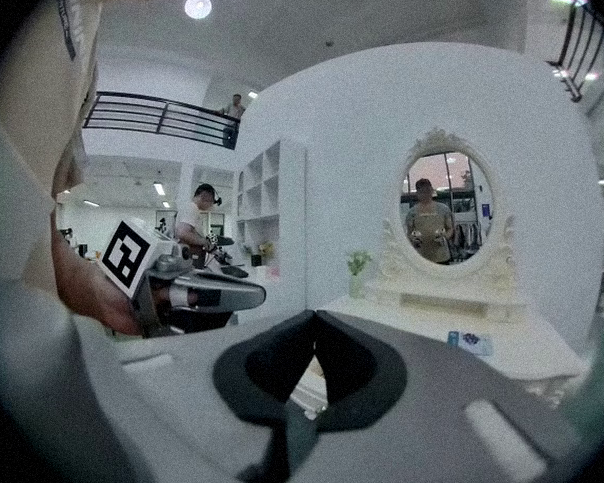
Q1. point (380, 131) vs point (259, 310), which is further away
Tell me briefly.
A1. That's point (259, 310).

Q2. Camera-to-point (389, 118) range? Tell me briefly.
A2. I'd estimate 28.7 inches.

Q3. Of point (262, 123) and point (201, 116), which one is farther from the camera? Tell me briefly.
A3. Point (201, 116), by depth.

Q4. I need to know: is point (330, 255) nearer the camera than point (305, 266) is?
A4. yes

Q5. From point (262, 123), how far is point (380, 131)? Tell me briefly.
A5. 75.0 inches

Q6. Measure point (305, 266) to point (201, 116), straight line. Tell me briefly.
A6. ~153.6 inches

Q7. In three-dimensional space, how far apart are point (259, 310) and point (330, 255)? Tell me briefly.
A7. I get 25.8 inches.

